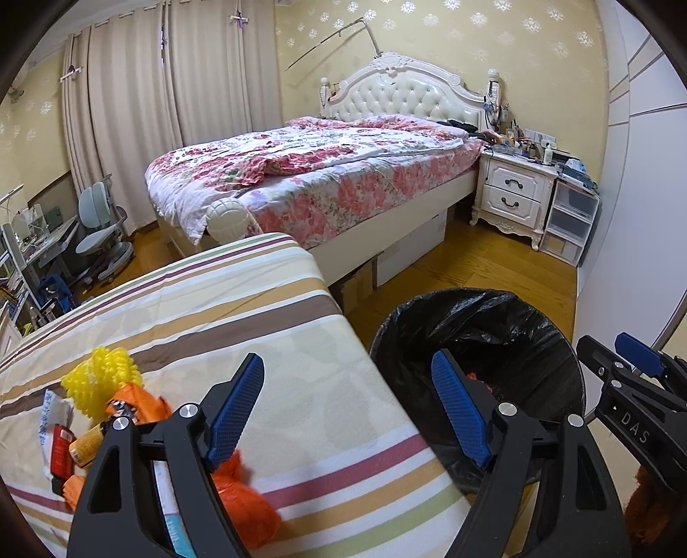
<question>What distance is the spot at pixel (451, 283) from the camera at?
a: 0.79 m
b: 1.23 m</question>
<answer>b</answer>
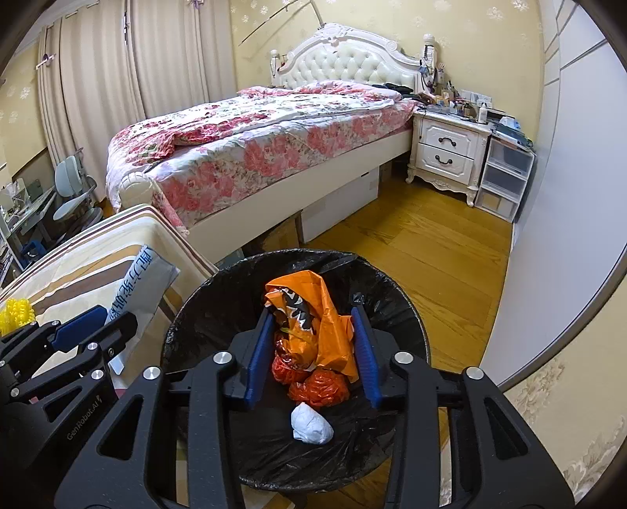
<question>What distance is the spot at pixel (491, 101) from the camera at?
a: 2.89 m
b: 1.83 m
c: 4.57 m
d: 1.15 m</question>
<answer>d</answer>
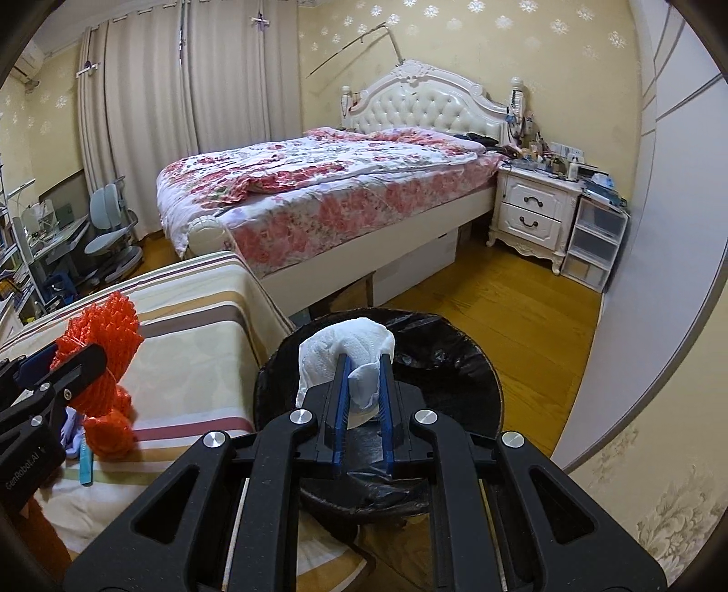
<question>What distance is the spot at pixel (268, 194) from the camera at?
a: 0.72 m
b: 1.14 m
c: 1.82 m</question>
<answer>a</answer>
